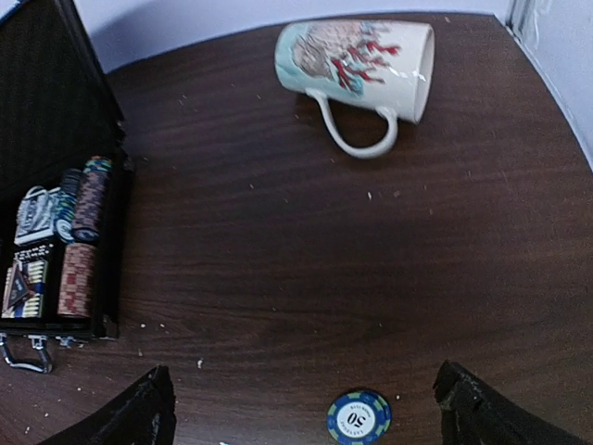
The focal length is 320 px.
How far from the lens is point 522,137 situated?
10.13 inches

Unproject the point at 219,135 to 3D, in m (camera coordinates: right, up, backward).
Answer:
(-0.088, 0.092, -0.324)

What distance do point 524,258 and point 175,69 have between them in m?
0.490

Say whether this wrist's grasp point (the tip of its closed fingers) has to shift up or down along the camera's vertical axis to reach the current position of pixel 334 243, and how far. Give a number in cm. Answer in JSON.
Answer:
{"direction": "up", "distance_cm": 3.7}

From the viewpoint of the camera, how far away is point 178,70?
405 millimetres

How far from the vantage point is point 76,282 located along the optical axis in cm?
22.9

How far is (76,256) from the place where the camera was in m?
0.239

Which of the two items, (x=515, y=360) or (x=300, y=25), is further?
(x=300, y=25)

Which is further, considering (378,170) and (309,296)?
(378,170)

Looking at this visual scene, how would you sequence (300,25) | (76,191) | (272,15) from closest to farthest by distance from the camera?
(300,25)
(76,191)
(272,15)

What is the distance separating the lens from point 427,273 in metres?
0.224

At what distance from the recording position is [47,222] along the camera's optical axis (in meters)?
0.291

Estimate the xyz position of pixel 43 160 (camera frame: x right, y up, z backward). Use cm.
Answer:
(-34.2, 7.9, -31.4)

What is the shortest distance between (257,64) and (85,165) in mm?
246

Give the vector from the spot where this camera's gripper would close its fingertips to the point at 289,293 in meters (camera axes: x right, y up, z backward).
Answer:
(-0.010, -0.001, -0.145)

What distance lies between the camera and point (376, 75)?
232 millimetres

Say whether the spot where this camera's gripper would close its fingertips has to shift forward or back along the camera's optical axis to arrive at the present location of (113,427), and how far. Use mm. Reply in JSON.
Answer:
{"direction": "back", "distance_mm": 36}

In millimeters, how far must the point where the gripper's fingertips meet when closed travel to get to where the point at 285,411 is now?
136

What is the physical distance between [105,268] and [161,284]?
58 millimetres

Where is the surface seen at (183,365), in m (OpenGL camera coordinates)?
(-0.095, -0.118, -0.225)

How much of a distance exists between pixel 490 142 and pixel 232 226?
25.9 cm

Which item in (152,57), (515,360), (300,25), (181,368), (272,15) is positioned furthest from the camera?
(152,57)

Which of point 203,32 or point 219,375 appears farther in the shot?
point 203,32

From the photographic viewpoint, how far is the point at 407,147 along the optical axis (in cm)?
27.5

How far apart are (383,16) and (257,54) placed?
0.637 ft

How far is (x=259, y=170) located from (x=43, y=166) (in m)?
0.310

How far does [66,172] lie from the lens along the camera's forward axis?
297mm
